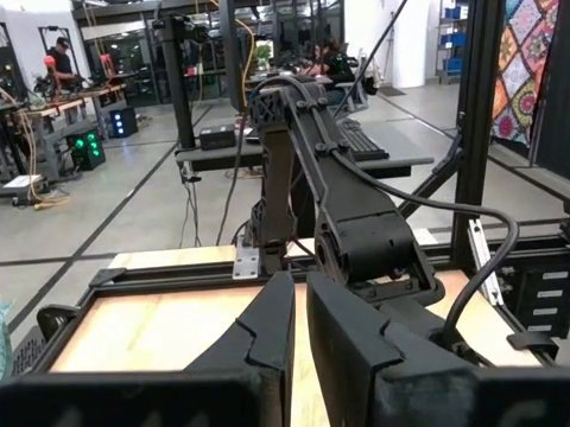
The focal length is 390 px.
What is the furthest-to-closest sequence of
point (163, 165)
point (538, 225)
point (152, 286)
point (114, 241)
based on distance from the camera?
point (163, 165), point (114, 241), point (538, 225), point (152, 286)

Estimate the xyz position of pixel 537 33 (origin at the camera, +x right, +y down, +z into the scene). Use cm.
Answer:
(209.0, -149.5, 331.9)

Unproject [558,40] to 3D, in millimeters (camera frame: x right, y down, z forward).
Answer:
(2122, -1343, 3116)

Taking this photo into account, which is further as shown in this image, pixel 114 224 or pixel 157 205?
pixel 157 205

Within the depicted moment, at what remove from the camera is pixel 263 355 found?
6.1 cm

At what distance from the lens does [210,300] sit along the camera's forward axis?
0.714 metres

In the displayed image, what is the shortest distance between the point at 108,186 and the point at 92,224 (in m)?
0.998

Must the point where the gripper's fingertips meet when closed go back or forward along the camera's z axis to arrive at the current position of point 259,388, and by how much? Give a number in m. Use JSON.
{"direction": "back", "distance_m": 0.074}

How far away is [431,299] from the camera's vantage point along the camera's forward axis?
12.14 inches

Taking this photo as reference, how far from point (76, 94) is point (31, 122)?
3.648 ft

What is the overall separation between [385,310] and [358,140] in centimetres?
108.6

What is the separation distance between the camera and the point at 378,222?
31.8cm

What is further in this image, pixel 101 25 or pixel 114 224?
pixel 101 25

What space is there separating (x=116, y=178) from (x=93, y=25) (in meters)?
2.326

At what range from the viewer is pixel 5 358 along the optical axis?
1.177ft

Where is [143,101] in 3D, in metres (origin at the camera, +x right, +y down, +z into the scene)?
(-2.091, -1.651, 5.538)

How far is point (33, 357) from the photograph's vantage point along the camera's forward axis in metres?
0.610

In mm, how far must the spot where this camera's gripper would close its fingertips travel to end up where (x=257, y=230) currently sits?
621

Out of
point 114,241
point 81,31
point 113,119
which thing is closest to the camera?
point 114,241

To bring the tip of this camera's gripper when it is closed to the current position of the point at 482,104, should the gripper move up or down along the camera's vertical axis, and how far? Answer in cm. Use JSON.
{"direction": "up", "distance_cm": 19.1}

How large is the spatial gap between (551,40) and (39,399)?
159.28 inches

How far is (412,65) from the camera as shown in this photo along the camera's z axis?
612.5 cm

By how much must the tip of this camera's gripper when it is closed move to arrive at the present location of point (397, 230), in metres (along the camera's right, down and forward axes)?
(0.087, -0.006, 0.206)

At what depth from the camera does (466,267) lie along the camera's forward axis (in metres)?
0.741

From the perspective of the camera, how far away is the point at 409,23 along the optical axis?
587.9 centimetres

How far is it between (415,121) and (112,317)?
4.976 meters
